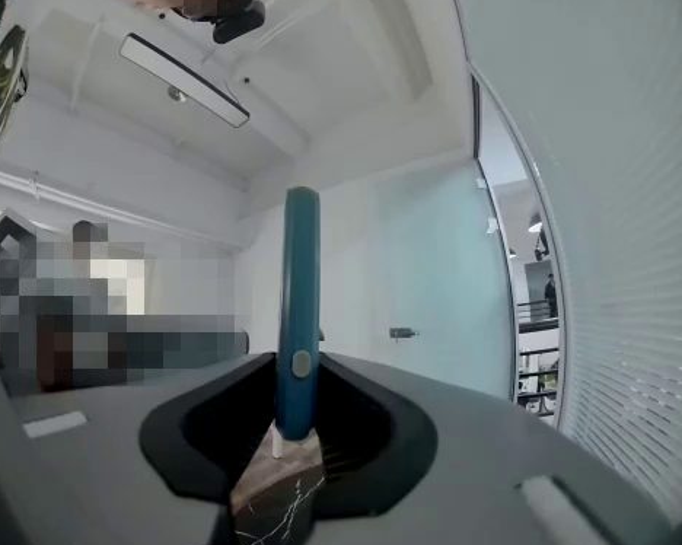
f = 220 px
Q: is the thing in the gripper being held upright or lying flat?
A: held upright
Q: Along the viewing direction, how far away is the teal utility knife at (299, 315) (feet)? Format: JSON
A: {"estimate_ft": 0.3}
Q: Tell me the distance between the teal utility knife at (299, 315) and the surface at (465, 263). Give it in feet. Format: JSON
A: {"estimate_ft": 6.0}
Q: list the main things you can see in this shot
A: teal handled tool, black gripper jaws, ceiling light, frosted glass panel, window blinds
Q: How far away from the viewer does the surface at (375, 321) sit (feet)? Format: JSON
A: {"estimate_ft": 6.1}
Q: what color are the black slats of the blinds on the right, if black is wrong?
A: white
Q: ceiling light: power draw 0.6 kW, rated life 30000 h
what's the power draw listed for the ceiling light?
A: 0.6 kW
